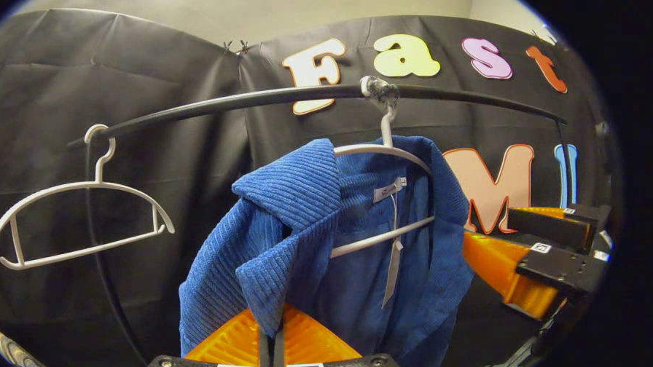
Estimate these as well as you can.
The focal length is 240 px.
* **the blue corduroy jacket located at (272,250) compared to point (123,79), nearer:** the blue corduroy jacket located at (272,250)
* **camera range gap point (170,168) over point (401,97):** 34.4 cm
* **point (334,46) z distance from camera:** 75.9 cm
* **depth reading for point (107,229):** 37.5 cm
